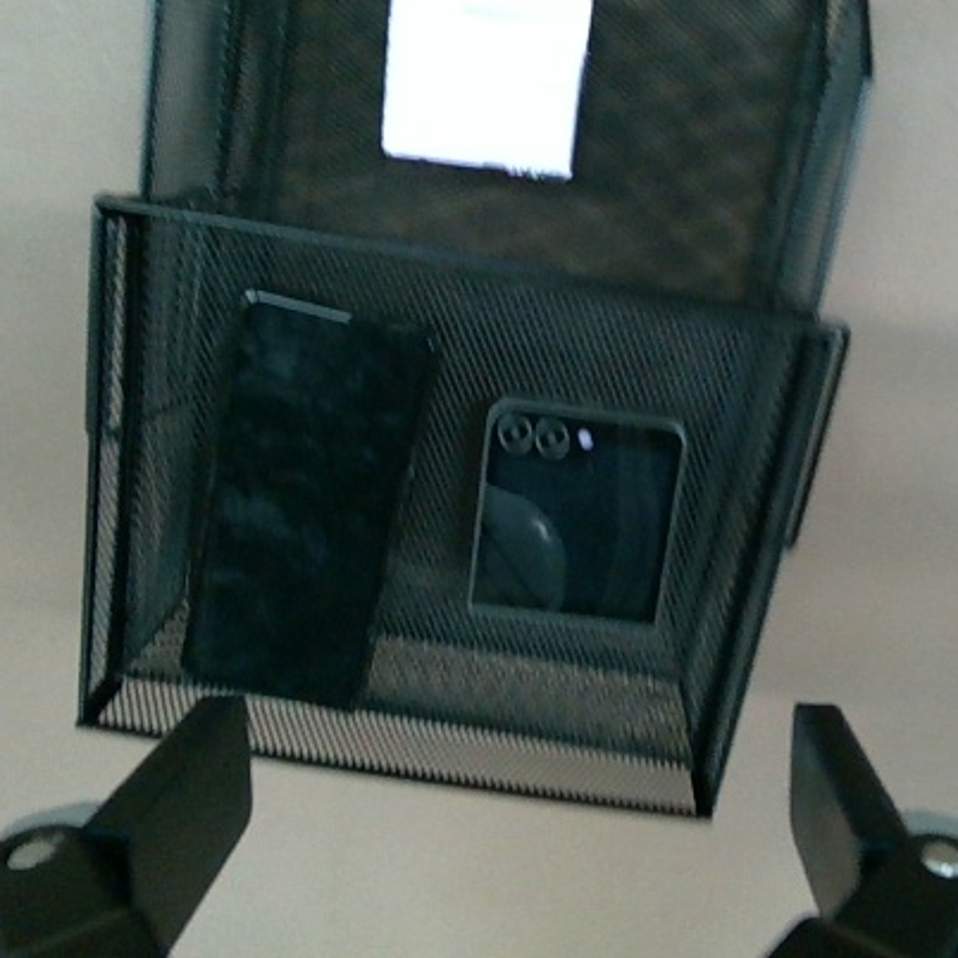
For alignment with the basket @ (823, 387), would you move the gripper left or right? Measured against the claw, the basket @ (823, 387) lies right.
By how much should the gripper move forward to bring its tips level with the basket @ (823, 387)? The fingertips would draw level with the basket @ (823, 387) after a forward move of 17.2 centimetres.
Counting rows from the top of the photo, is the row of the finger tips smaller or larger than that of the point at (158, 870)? The row number is smaller for the finger tips.
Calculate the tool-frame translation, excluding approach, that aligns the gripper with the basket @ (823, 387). Aligning the claw with the basket @ (823, 387) in the end effector's frame takes 9.6 centimetres to the right and 4.1 centimetres up.
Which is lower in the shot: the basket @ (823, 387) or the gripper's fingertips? The gripper's fingertips are lower in the shot.
